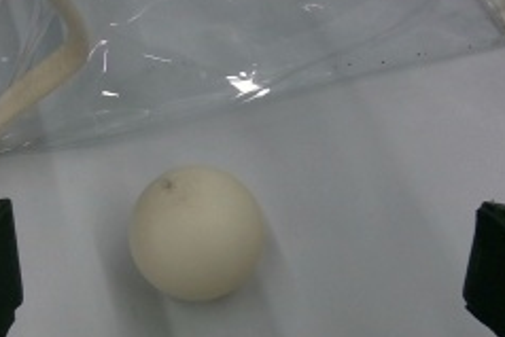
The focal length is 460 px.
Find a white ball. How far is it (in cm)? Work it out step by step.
Pixel: (196, 232)
Edge pixels: (130, 233), (264, 233)
Apparent span = 264 − 130 = 134 px
Actual span ≈ 3.7 cm
Depth = focal length × actual span ÷ apparent span = 460 × 3.7 ÷ 134 = 12.7 cm
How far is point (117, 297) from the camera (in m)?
0.148
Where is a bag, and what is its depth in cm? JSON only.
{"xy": [109, 34], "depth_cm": 19.5}
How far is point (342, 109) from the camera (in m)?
0.186
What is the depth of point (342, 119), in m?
0.184
